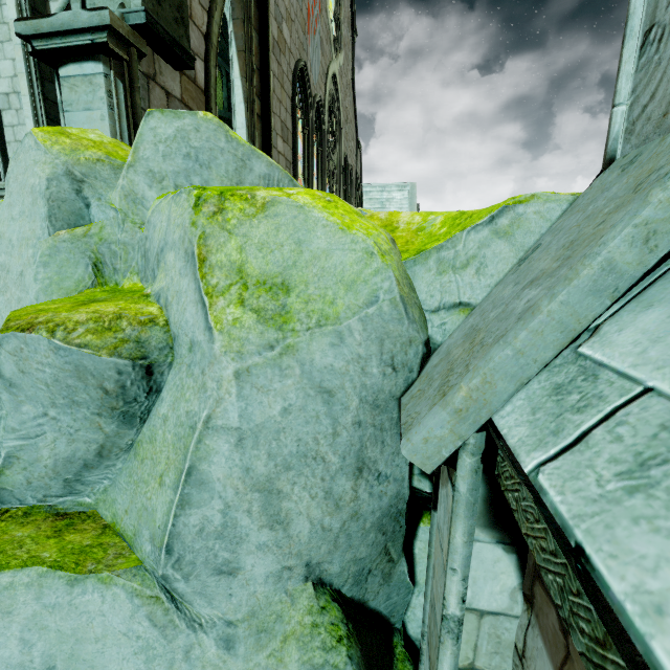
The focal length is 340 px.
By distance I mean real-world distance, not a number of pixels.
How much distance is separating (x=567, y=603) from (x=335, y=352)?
1.30 m

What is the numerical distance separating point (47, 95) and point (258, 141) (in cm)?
593

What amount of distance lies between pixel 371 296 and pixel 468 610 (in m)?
1.71

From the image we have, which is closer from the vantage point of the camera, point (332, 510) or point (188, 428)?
point (188, 428)

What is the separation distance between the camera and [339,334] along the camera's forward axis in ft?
6.04

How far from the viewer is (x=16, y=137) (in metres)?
9.57

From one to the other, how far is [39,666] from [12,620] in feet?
0.93

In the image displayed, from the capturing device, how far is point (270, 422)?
1.79 meters

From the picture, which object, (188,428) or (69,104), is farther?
(69,104)

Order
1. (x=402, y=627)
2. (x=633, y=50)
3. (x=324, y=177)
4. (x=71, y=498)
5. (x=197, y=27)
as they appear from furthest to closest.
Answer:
(x=324, y=177) → (x=197, y=27) → (x=402, y=627) → (x=71, y=498) → (x=633, y=50)

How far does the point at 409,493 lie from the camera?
8.21 feet

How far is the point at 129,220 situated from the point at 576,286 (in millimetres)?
3719

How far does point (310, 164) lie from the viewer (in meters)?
11.9

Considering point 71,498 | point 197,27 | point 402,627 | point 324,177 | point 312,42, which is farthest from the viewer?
point 324,177

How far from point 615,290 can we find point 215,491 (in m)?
2.02

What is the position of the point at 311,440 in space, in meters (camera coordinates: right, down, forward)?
(-0.13, 0.59, 1.86)

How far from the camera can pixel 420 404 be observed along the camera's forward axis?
1.72 meters

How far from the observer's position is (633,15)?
65.1 inches

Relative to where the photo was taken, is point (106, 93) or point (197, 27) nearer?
point (106, 93)

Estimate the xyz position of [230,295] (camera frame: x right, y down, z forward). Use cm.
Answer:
(-58, -22, 187)

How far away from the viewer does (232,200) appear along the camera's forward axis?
86.4 inches

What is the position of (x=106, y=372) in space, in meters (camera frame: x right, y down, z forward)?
(-1.30, 0.21, 1.91)

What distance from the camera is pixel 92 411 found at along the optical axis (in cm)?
204
